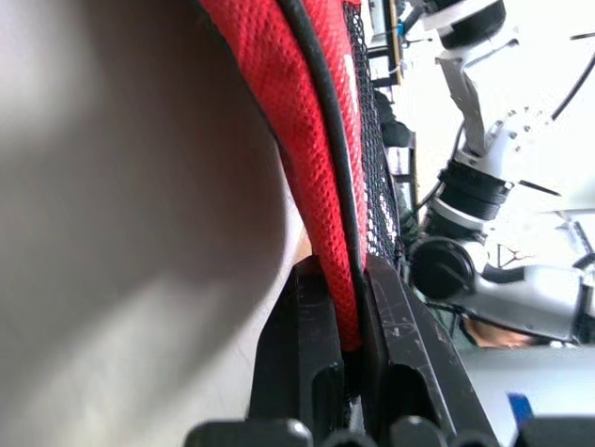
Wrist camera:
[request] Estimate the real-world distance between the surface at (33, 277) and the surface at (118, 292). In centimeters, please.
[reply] 1.8 cm
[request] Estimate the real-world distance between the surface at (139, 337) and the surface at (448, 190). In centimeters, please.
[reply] 30.5 cm
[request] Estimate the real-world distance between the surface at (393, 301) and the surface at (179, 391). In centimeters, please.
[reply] 7.0 cm
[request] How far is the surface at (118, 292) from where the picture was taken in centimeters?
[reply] 8.9 cm
